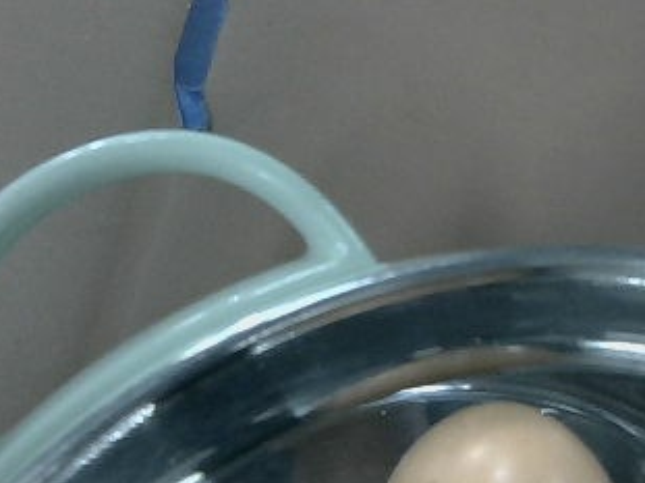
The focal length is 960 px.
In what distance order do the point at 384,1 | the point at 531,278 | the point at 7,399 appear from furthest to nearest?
the point at 384,1 → the point at 7,399 → the point at 531,278

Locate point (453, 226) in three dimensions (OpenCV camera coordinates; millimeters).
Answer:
(39, -4, 281)

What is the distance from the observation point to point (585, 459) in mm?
156

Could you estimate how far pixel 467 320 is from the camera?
15.6 centimetres

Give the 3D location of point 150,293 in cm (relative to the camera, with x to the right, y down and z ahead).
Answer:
(-4.7, 1.4, 27.1)

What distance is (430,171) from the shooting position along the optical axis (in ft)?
0.925

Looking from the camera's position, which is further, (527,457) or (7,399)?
(7,399)

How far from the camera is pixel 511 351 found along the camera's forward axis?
0.537 ft

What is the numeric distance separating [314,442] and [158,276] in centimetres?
10.6

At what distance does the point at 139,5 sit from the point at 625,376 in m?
0.178

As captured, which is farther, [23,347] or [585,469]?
[23,347]

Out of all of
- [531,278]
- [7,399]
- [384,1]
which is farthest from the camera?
[384,1]

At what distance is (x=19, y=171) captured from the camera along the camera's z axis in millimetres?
272

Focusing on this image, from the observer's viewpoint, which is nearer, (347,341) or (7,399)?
(347,341)

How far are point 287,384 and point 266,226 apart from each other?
0.377 feet

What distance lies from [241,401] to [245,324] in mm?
17

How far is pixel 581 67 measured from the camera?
29.1 centimetres

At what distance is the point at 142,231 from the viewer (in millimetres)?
272

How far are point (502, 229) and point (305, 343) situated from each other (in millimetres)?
142

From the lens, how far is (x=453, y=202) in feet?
0.924

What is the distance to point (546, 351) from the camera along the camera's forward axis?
0.540 ft

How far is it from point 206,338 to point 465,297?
1.61 inches

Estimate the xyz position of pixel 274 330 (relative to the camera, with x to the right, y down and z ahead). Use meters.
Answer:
(-0.007, 0.014, 0.151)
